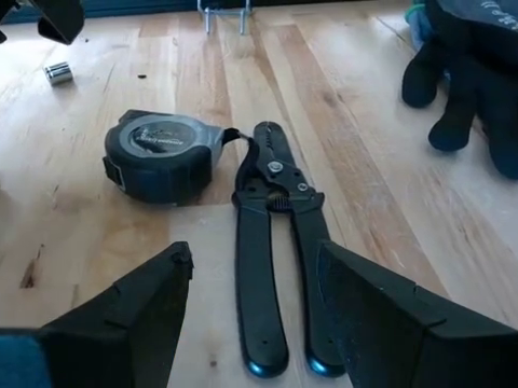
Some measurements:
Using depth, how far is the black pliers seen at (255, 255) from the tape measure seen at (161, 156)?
0.071 m

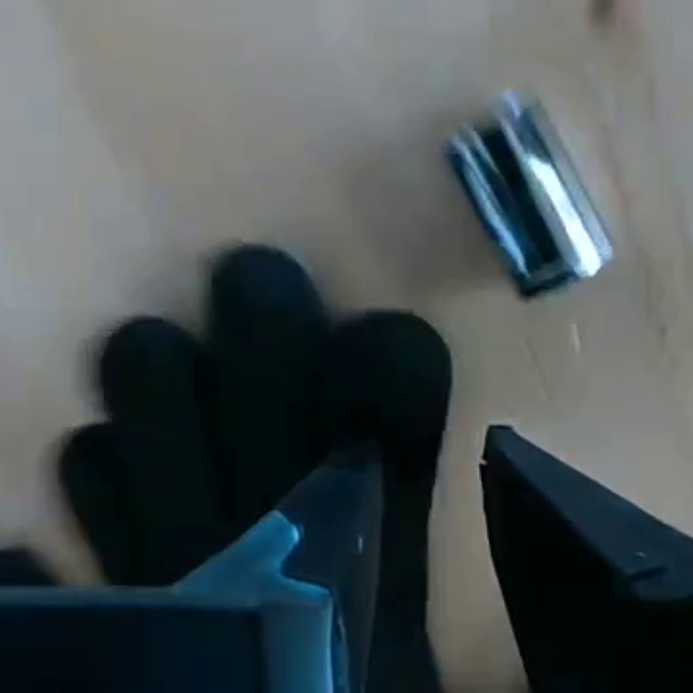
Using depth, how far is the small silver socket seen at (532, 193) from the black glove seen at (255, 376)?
0.055 m

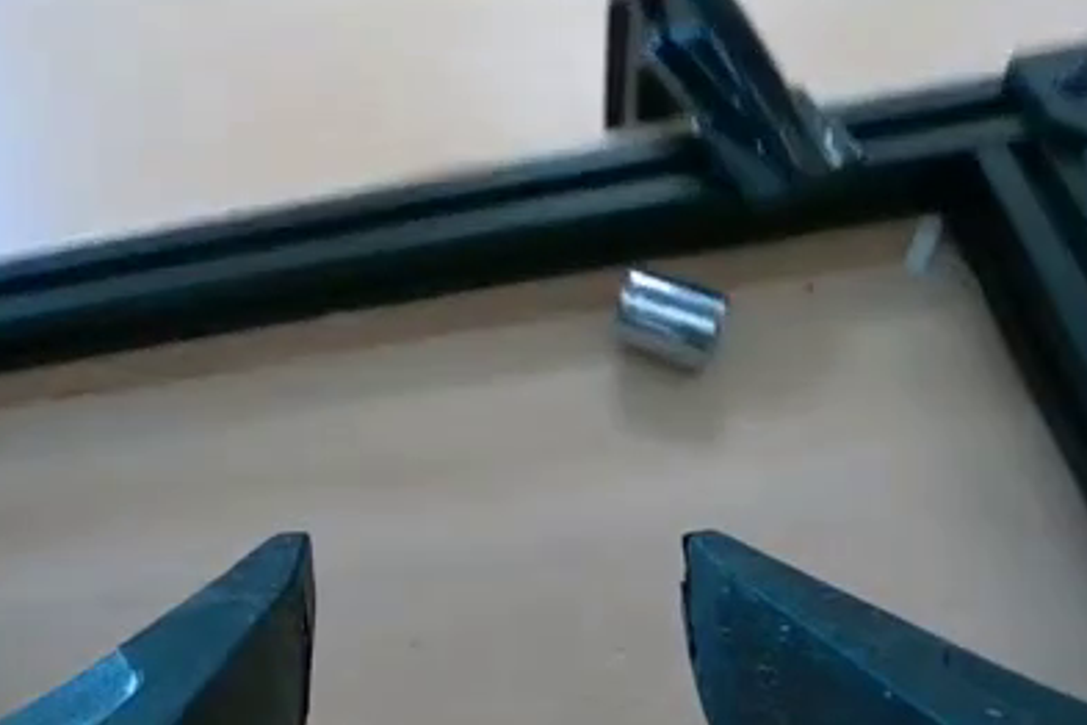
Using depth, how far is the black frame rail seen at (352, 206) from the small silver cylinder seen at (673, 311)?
0.076 m

